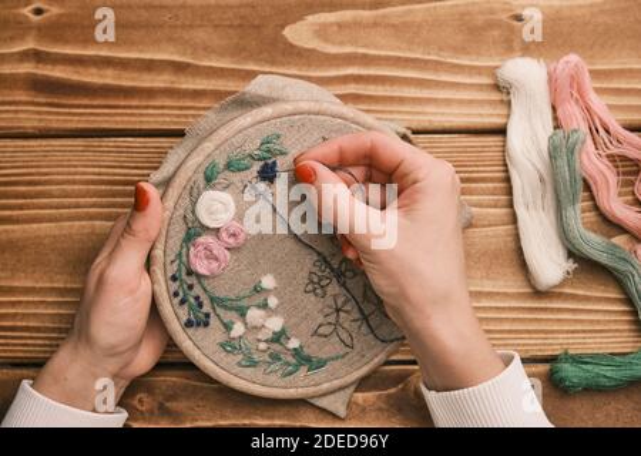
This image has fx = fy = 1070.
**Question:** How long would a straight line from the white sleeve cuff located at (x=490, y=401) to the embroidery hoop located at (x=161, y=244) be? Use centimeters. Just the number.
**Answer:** 22

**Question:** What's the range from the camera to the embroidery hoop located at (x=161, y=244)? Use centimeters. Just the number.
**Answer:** 66

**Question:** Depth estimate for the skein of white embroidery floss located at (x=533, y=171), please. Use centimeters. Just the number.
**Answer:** 70

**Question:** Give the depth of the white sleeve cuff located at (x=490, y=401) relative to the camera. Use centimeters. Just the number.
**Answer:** 65

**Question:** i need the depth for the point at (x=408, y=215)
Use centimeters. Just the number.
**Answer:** 64

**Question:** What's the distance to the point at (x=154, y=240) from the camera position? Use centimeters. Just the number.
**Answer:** 66

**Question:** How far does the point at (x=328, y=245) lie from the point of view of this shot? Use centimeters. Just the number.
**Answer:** 67

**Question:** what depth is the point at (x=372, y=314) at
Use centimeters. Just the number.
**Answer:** 68

